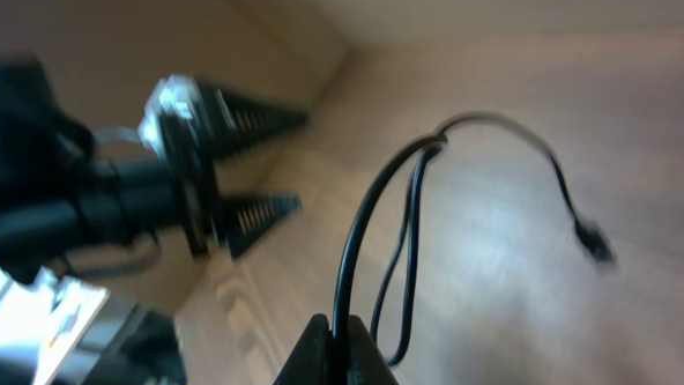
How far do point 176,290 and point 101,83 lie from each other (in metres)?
0.480

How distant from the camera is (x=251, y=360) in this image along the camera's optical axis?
0.619m

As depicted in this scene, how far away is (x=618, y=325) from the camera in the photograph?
0.309m

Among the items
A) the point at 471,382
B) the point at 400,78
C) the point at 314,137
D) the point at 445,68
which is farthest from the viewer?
the point at 314,137

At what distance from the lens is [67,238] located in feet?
0.747

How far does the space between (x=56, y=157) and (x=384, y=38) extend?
0.694 m

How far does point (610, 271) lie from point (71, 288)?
263.4cm

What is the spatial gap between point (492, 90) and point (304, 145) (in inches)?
17.30

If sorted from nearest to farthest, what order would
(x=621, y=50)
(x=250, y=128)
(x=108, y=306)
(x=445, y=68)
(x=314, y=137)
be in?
(x=250, y=128) < (x=621, y=50) < (x=445, y=68) < (x=314, y=137) < (x=108, y=306)

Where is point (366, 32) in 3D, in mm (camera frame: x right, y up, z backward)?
(54, 348, -817)

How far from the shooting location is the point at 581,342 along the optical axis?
32.1cm

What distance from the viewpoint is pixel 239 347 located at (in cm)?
65.7

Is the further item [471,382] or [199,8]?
[199,8]

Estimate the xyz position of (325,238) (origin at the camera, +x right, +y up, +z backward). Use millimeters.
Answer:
(-28, -78, -636)

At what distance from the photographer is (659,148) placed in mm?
351

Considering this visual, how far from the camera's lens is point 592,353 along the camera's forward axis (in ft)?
1.024

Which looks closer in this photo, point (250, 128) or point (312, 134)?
point (250, 128)

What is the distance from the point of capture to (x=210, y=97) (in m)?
0.249

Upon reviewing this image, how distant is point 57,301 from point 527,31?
8.862ft

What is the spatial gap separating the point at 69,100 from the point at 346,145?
52.2 cm

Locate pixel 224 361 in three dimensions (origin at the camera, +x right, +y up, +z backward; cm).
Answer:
(-21.2, -30.5, -67.0)

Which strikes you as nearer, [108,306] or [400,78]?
[400,78]

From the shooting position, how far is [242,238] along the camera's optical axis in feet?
1.022
